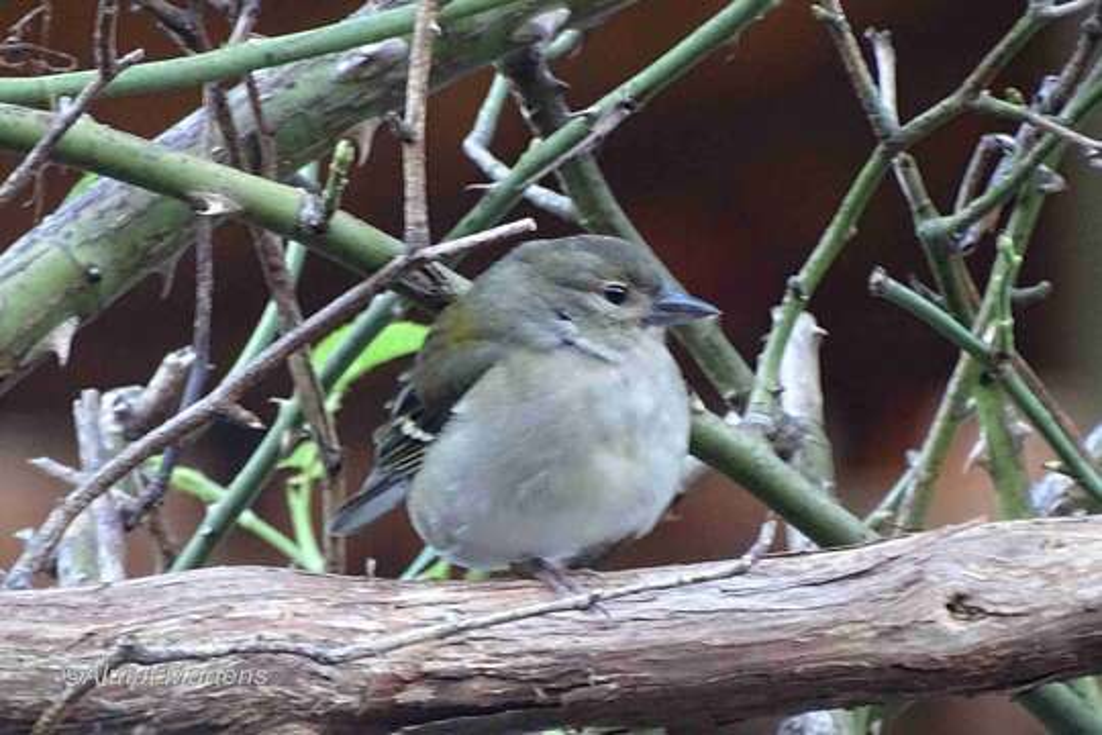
- the bird seen at (x=541, y=411) span across (mm): 55
